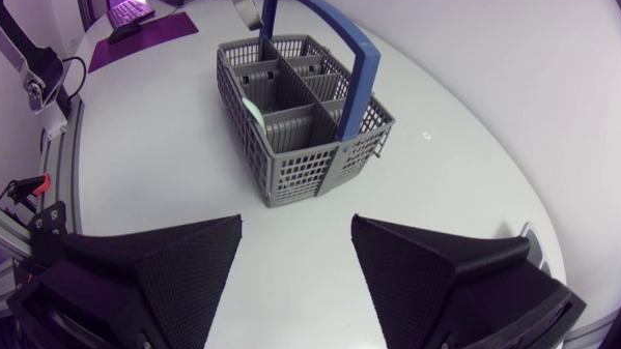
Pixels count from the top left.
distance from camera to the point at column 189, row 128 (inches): 13.3
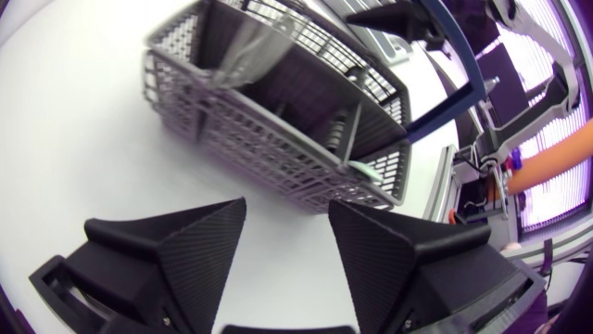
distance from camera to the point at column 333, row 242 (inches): 9.4
